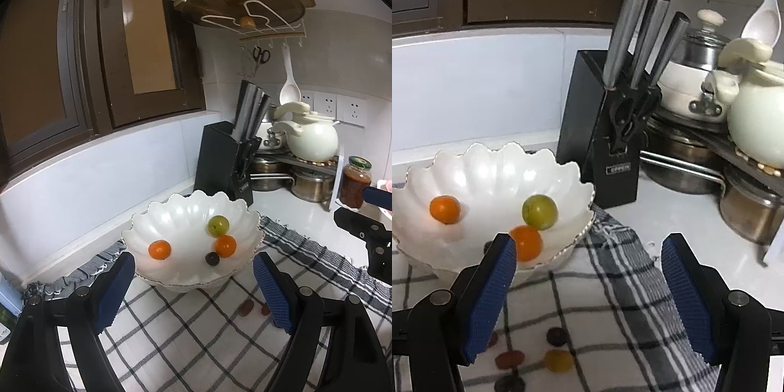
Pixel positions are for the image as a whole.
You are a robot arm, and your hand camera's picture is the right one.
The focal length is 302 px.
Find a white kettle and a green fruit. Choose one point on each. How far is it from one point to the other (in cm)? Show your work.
White kettle: at (778, 120), depth ~ 31.7 cm
Green fruit: at (540, 211), depth ~ 38.8 cm
Difference in the image plane ~ 31.9 cm
Depth difference = 38.8 - 31.7 = 7.1 cm
Total distance = sqrt(difference in the image plane**2 + depth difference**2) = sqrt(31.9**2 + 7.1**2) = 32.7 cm
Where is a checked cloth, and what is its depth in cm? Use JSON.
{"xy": [609, 310], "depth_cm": 30.6}
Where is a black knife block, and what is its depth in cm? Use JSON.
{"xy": [602, 134], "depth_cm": 42.2}
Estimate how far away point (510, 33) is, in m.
0.473
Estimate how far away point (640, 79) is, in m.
0.392
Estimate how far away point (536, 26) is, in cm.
53.2
